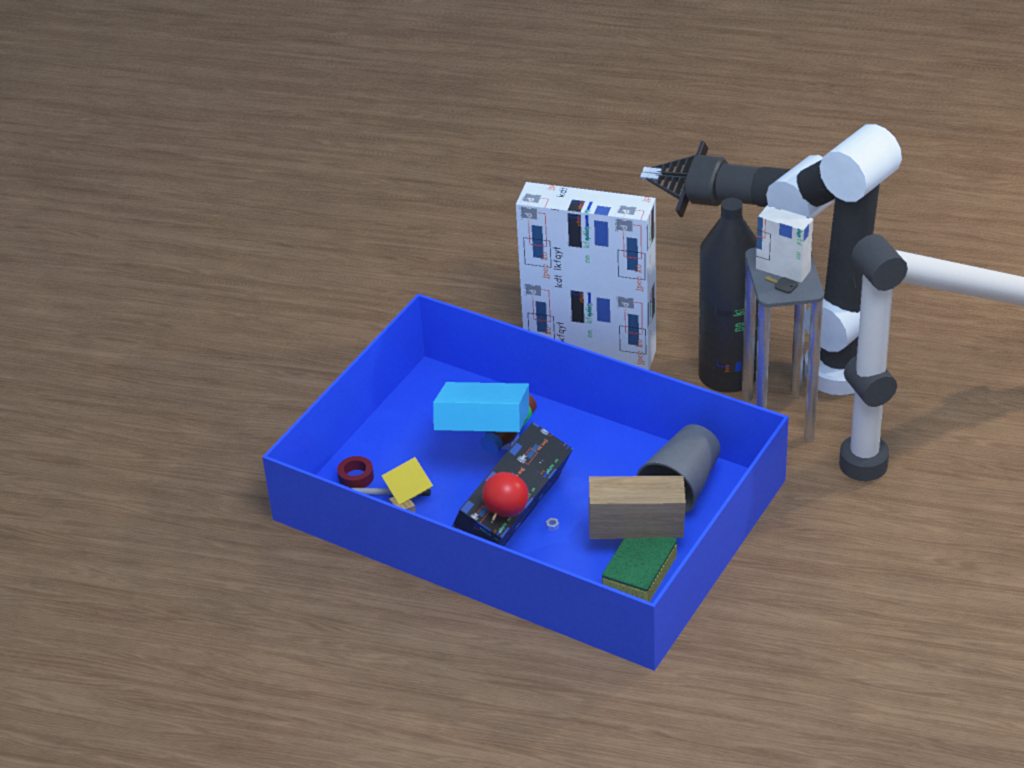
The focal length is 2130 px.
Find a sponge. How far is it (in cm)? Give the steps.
Position in the image: (640, 566)
Edge pixels: (618, 548), (664, 576)
Apparent span = √((664 - 618)² + (576 - 548)²) = 54 px
Physical span ≈ 7.4 cm
Depth = focal length × physical span / apparent span = 2130 × 7.4 / 54 = 291.9 cm
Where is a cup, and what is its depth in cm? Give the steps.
Position in the image: (686, 460)
Edge pixels: (664, 445), (706, 479)
Apparent span = √((706 - 664)² + (479 - 445)²) = 54 px
Physical span ≈ 7.4 cm
Depth = focal length × physical span / apparent span = 2130 × 7.4 / 54 = 291.9 cm
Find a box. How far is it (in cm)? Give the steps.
Position in the image: (784, 243)
Edge pixels: (757, 242), (811, 245)
Apparent span = √((811 - 757)² + (245 - 242)²) = 54 px
Physical span ≈ 7.5 cm
Depth = focal length × physical span / apparent span = 2130 × 7.5 / 54 = 295.8 cm
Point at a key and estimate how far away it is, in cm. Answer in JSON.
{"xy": [783, 284], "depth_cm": 288.7}
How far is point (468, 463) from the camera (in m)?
3.042
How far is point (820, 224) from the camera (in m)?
3.432
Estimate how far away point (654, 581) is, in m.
2.814
